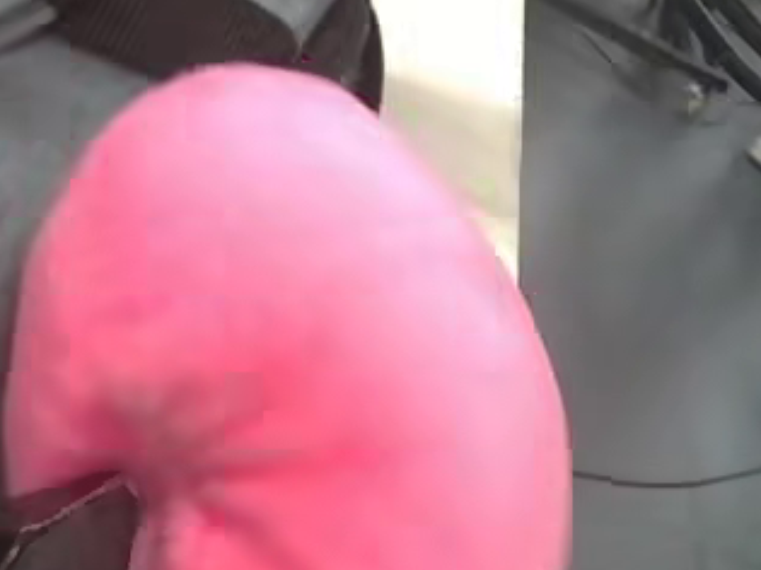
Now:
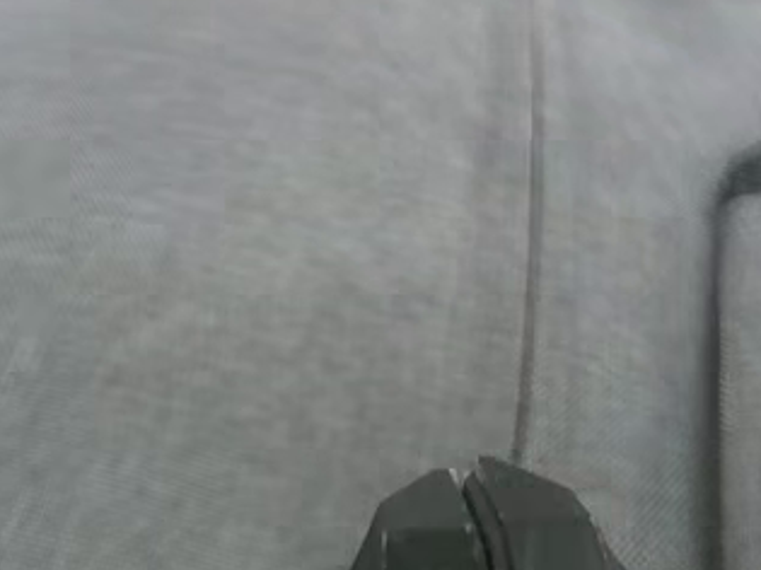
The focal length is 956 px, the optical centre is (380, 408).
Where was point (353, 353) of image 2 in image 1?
out of view
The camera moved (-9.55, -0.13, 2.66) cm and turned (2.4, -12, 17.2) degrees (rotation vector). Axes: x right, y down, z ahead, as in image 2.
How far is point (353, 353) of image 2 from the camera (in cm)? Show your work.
In image 1: out of view, so can't triangulate
Estimated depth ~ 10.9 cm
